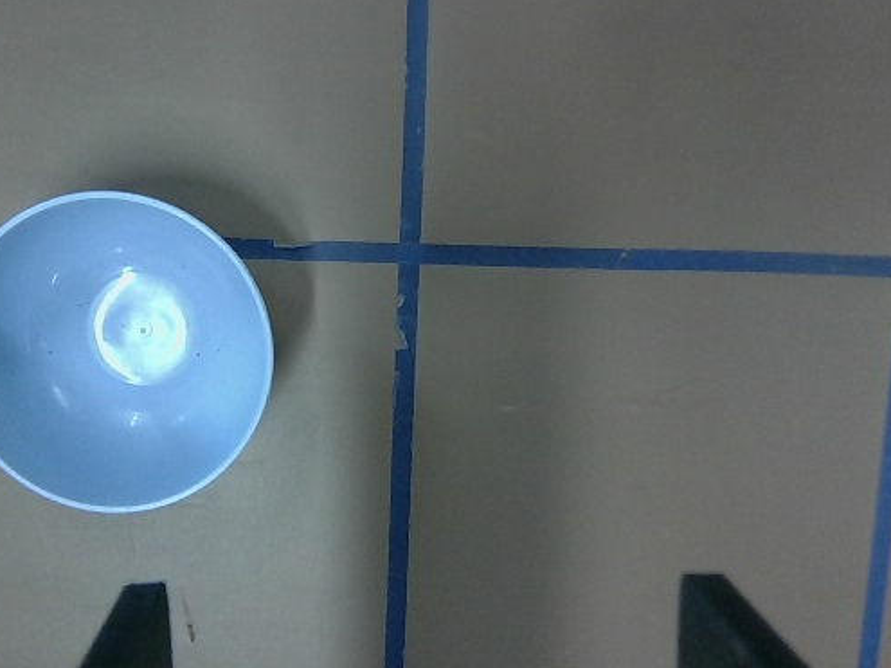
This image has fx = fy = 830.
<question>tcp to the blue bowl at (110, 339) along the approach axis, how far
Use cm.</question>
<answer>24.0 cm</answer>
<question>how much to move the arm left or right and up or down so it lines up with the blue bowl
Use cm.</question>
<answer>left 13.0 cm and up 1.0 cm</answer>
